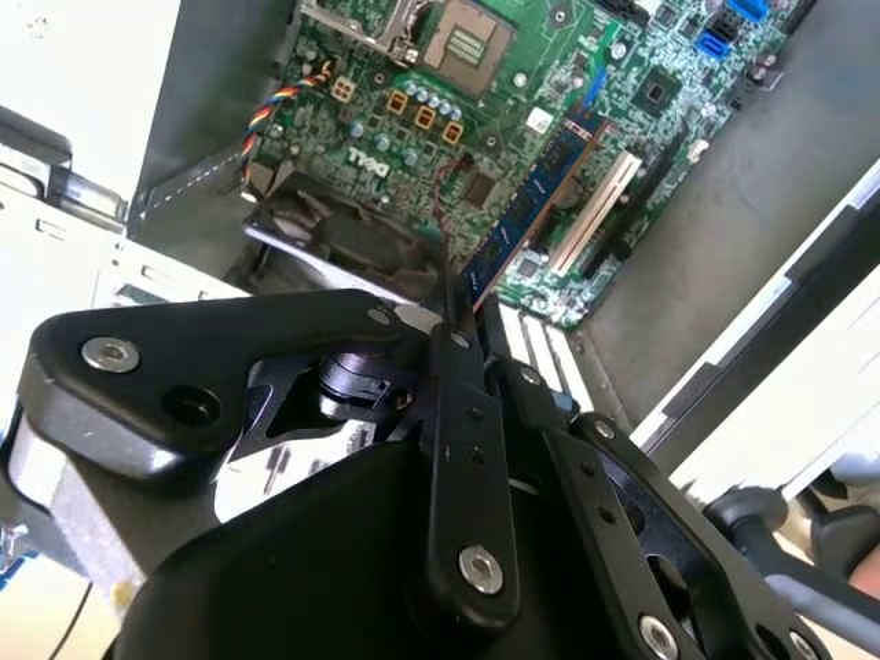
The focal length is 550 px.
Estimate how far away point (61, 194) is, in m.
0.198
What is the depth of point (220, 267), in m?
0.218
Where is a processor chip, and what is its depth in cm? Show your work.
Position in the image: (472, 37)
Opposite edges: (435, 30), (499, 61)
Span in the image = sqrt((499 - 435)^2 + (61 - 30)^2) = 71 px
Physical span: about 4.0 cm
Depth = focal length * physical span / span in the image = 550 * 4.0 / 71 = 31.0 cm
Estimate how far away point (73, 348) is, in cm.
6.9
